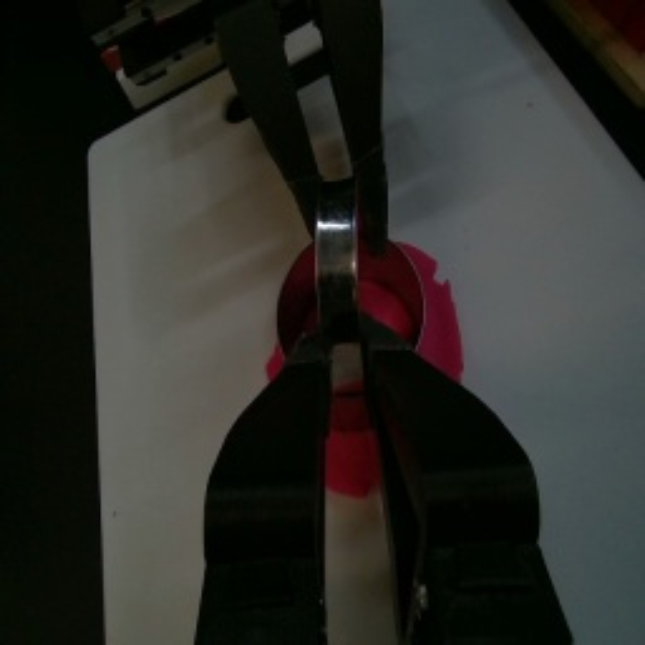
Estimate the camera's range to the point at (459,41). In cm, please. 28.7
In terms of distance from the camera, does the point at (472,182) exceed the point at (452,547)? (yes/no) yes
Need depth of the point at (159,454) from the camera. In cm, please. 23.9
